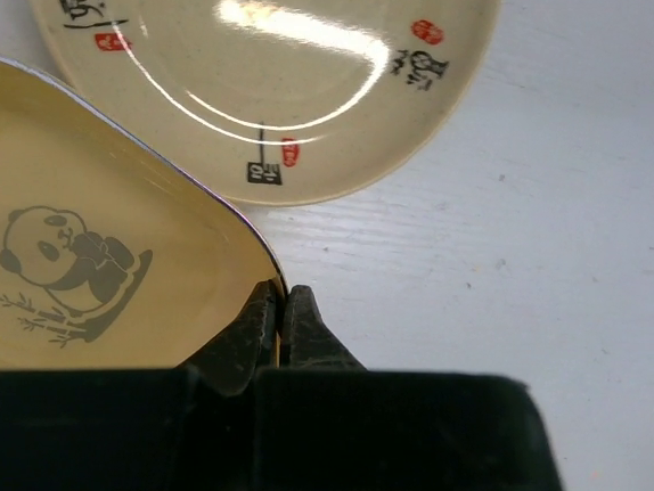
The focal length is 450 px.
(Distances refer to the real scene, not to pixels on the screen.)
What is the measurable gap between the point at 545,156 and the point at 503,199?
2.7 centimetres

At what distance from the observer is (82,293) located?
161 millimetres

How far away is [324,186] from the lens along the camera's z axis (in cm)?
16.8

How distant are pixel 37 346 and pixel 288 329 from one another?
12.2 cm

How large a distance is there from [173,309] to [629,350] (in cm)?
27.7

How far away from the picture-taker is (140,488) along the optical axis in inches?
1.18

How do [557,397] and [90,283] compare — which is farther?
[557,397]

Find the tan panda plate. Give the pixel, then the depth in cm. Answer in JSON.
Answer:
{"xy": [73, 264], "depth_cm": 15.7}

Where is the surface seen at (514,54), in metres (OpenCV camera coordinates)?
(0.077, -0.079, 0.187)

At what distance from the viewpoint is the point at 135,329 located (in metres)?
0.169

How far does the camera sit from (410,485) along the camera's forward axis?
30mm

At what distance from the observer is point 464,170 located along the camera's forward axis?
0.201 meters

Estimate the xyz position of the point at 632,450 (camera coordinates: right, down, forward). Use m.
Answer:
(0.221, 0.148, 0.332)

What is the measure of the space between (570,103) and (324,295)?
14.0cm

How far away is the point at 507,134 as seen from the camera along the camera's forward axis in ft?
0.658

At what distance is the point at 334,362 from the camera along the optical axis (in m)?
0.083

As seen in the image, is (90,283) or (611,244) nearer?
(90,283)

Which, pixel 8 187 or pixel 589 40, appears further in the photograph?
pixel 589 40
